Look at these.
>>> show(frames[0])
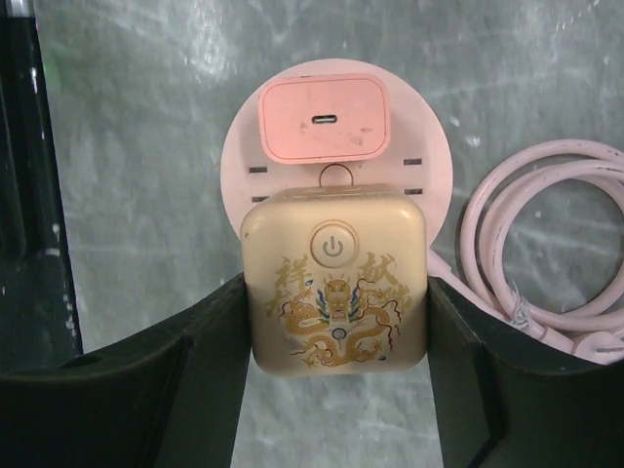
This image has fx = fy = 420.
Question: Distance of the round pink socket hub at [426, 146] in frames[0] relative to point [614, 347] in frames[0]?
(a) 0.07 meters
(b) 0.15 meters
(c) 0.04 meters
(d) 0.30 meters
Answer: (b) 0.15 meters

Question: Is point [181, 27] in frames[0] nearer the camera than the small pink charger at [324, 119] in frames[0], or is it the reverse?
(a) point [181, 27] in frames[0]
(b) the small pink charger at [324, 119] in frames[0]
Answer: (b) the small pink charger at [324, 119] in frames[0]

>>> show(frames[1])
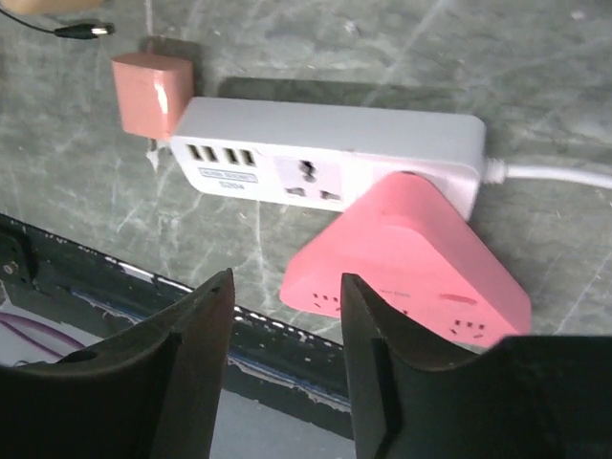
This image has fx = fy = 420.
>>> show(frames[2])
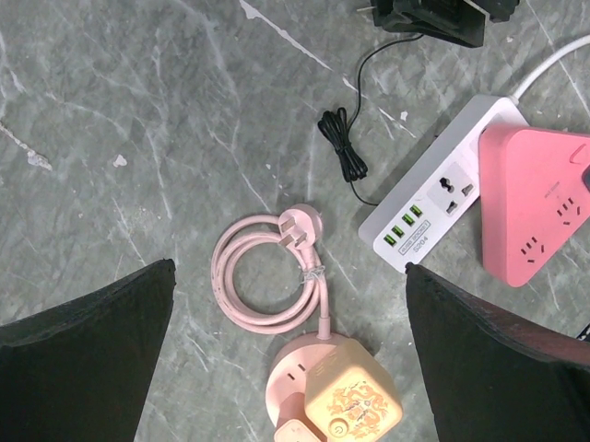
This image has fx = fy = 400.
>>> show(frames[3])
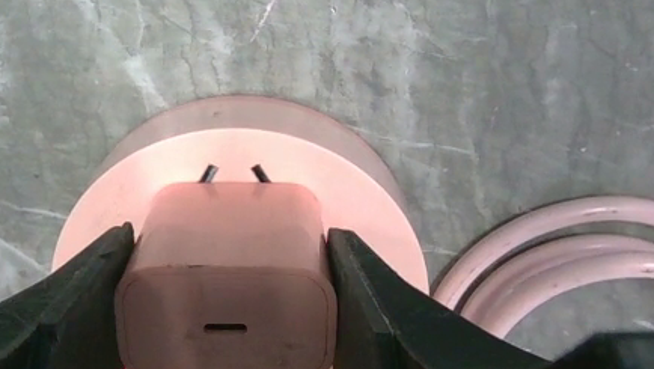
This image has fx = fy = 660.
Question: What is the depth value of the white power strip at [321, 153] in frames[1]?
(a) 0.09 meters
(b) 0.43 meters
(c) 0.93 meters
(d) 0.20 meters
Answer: (d) 0.20 meters

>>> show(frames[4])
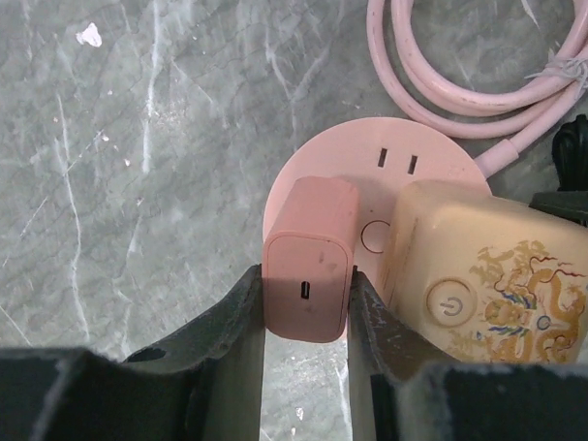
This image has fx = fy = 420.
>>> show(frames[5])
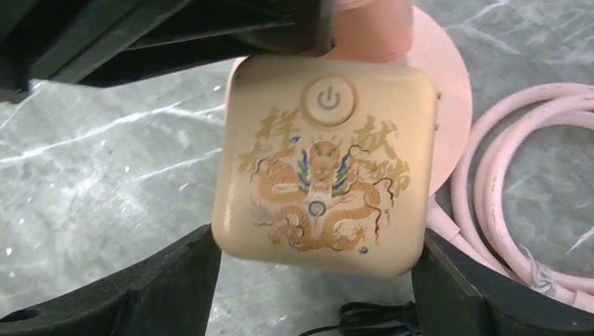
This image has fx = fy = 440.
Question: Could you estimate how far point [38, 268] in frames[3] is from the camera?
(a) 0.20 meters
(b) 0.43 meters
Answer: (a) 0.20 meters

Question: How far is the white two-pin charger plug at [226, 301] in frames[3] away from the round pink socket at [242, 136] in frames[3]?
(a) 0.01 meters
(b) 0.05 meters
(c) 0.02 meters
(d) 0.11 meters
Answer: (b) 0.05 meters

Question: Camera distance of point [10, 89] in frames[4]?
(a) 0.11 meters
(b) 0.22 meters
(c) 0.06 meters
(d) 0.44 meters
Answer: (b) 0.22 meters

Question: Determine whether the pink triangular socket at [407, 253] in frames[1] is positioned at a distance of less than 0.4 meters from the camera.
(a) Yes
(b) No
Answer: (a) Yes

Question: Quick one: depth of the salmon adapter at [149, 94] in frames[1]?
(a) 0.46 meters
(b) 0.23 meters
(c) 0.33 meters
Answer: (b) 0.23 meters

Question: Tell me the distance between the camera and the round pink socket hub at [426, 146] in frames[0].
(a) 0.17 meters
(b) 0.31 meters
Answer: (a) 0.17 meters

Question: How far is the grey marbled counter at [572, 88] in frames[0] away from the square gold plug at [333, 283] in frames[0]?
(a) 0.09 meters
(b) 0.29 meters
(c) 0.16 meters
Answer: (c) 0.16 meters

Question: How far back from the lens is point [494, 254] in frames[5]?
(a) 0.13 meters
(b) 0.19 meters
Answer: (b) 0.19 meters

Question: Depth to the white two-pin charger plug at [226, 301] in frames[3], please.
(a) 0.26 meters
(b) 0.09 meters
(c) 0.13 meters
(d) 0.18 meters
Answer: (c) 0.13 meters

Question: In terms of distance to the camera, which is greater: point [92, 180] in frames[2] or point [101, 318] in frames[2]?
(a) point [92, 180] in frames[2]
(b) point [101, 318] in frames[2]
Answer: (a) point [92, 180] in frames[2]

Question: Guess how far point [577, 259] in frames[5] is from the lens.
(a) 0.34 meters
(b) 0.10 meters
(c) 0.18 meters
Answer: (c) 0.18 meters

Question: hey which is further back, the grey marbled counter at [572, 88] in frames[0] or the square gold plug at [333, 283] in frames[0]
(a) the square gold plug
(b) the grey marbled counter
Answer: (b) the grey marbled counter

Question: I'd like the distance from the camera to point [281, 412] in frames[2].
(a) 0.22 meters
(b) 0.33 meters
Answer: (b) 0.33 meters

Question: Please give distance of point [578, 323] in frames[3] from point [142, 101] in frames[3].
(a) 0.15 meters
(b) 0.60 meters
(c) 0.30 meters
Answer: (a) 0.15 meters

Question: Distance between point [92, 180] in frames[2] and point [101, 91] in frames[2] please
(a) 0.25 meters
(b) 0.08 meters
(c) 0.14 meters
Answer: (b) 0.08 meters

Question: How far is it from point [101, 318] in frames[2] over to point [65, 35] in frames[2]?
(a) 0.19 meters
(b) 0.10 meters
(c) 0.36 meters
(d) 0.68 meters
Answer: (c) 0.36 meters

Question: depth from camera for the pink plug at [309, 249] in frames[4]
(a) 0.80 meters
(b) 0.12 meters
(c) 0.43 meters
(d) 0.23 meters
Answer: (b) 0.12 meters

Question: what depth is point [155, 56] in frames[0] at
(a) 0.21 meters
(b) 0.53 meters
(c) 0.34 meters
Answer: (a) 0.21 meters

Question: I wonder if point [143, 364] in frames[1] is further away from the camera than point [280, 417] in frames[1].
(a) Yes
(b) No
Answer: (b) No

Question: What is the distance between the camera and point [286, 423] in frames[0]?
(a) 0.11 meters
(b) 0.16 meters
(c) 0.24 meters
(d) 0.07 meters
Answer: (c) 0.24 meters

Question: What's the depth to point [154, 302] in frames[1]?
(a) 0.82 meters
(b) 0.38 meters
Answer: (b) 0.38 meters

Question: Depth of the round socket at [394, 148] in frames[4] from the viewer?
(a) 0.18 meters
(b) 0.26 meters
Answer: (a) 0.18 meters

